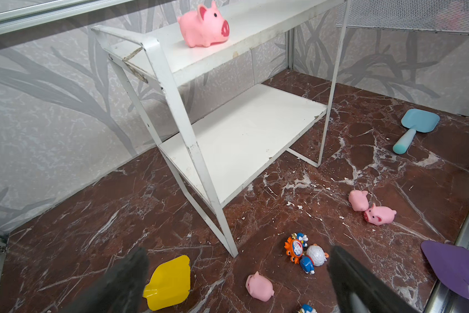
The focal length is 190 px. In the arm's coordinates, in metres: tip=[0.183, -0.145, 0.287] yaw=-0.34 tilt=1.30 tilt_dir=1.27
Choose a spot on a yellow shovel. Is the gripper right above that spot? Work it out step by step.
Yellow shovel: at (166, 291)
Spot straight below the gripper: below the image
Offset right in the image ≈ -0.176 m
Offset up in the image ≈ 0.056 m
Image right, in the arm's axes = (cos(yaw), sin(yaw)) = (cos(-0.34), sin(-0.34)) = (0.943, -0.333)
Image up, in the arm's axes = (-sin(yaw), cos(yaw)) = (0.333, 0.943)
Move = offset right × image right + offset up × image up = -0.176 × (0.943, -0.333) + 0.056 × (0.333, 0.943) = (-0.147, 0.111) m
Goal = tip + move = (0.183, -0.145) + (-0.147, 0.111) = (0.036, -0.034) m
Length of the move = √((-0.147)² + 0.111²) = 0.184 m
Lined up (within 0.02 m)? 0.184 ≥ 0.02, so no
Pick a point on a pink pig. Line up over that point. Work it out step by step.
Pink pig: at (205, 29)
Spot straight below the gripper: below the image
Offset right in the image ≈ -0.017 m
Offset up in the image ≈ 0.155 m
Image right, in the arm's axes = (cos(yaw), sin(yaw)) = (cos(-0.34), sin(-0.34)) = (0.943, -0.333)
Image up, in the arm's axes = (-sin(yaw), cos(yaw)) = (0.333, 0.943)
Move = offset right × image right + offset up × image up = -0.017 × (0.943, -0.333) + 0.155 × (0.333, 0.943) = (0.036, 0.152) m
Goal = tip + move = (0.183, -0.145) + (0.036, 0.152) = (0.219, 0.007) m
Length of the move = √(0.036² + 0.152²) = 0.156 m
Already lined up (within 0.02 m)? 0.156 ≥ 0.02, so no
